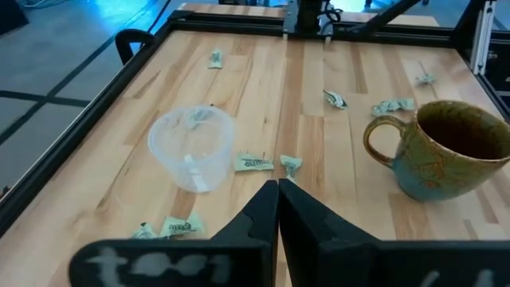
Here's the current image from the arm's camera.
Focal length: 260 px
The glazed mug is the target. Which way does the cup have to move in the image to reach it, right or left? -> right
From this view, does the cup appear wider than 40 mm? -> Yes
